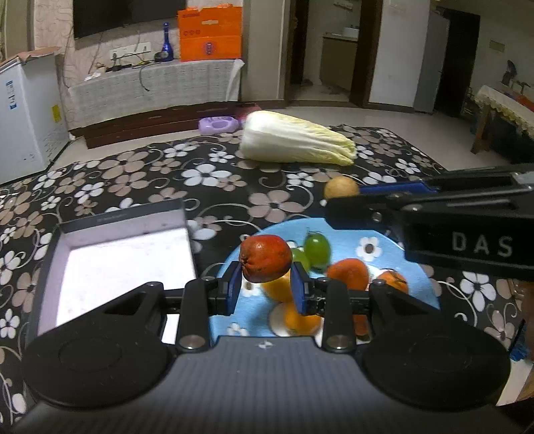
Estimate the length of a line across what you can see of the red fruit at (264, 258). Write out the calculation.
True size ≈ 3.0 cm
Opposite edges: (263, 235), (267, 282)
Size in pixels = √((267 − 263)² + (282 − 235)²) = 47 px
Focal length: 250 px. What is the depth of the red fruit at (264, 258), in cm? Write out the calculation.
Depth = focal length × true size ÷ size in pixels = 250 × 3.0 ÷ 47 = 16.0 cm
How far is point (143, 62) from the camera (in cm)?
148.6
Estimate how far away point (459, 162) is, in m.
1.665
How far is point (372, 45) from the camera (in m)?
1.974
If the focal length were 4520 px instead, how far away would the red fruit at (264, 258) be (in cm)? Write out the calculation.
Depth = focal length × true size ÷ size in pixels = 4520 × 3.0 ÷ 47 = 288.5 cm
